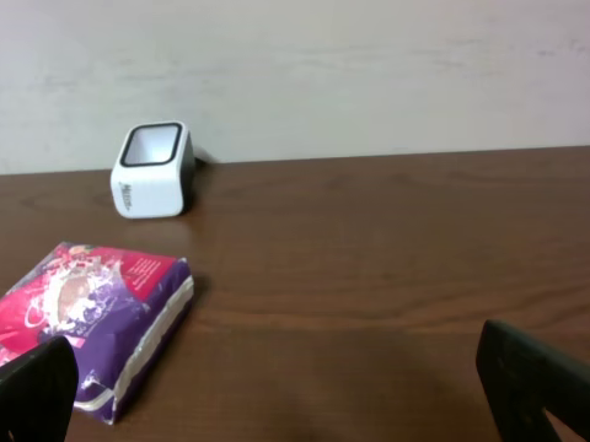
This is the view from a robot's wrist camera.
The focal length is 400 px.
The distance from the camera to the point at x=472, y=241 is 0.406 m.
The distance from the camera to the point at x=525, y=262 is 0.374 m.
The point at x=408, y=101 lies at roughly 0.548 m from the camera.
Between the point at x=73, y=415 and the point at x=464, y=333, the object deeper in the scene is the point at x=464, y=333.
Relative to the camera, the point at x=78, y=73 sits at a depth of 0.551 m.
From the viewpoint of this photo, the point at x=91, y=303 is 0.268 m away.
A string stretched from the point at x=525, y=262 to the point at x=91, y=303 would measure 0.366 m.
